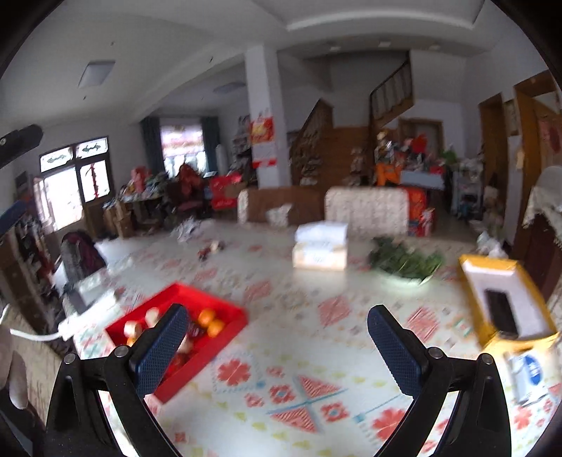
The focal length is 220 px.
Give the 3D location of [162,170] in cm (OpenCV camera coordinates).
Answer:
(-307.0, -192.5, 496.2)

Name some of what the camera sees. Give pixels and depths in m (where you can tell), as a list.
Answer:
- table (309, 351): 0.317 m
- white box (320, 246): 0.551 m
- yellow box (505, 306)

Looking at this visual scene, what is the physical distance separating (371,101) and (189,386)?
4.860 metres

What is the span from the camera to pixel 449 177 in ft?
9.322

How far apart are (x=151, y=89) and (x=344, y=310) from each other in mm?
5223

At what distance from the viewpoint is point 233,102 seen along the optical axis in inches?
221.70

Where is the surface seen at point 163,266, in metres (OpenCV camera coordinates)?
(-0.394, 0.081, 0.669)

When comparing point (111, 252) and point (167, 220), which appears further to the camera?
point (167, 220)

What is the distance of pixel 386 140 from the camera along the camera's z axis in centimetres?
250.9

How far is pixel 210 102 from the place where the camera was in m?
5.212

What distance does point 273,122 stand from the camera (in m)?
2.500

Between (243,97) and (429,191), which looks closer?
(429,191)

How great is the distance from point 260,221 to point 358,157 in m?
2.997

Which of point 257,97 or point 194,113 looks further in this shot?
point 194,113

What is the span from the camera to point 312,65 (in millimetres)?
3338

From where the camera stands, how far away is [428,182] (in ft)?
7.275

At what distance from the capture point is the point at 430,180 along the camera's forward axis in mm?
2185

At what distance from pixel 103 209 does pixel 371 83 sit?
6.597 metres
